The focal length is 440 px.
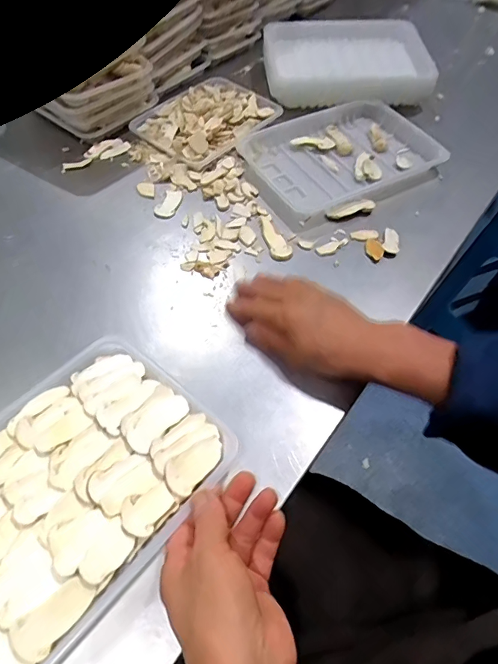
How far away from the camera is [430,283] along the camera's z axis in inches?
17.77

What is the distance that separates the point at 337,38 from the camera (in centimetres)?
65.3

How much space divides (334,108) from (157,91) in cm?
25.4

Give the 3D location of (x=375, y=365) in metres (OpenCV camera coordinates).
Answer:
(0.100, 0.027, 0.344)

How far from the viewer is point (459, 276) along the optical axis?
1.104 m

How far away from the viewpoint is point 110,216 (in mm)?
502

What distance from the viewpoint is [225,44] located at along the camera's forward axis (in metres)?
0.674

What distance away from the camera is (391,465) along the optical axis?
41.65 inches

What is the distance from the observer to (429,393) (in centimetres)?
33.7

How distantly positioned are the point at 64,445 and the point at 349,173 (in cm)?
44.5

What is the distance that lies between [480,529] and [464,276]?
0.594 m

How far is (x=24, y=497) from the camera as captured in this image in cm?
30.1

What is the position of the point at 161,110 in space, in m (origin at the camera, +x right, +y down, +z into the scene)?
(-0.118, -0.300, 0.588)

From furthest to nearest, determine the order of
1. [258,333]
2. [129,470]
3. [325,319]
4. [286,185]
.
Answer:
[286,185]
[258,333]
[325,319]
[129,470]

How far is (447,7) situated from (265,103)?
0.416 metres

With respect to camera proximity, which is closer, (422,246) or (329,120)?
(422,246)

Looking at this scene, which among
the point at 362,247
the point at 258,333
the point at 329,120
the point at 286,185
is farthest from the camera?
the point at 329,120

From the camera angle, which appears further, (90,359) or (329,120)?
(329,120)

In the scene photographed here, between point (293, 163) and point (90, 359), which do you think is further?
point (293, 163)

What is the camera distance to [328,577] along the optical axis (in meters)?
0.386

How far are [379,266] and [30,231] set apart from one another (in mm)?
383

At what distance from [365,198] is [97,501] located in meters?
0.429

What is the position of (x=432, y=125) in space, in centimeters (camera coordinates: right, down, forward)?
(26.3, -29.7, 62.5)
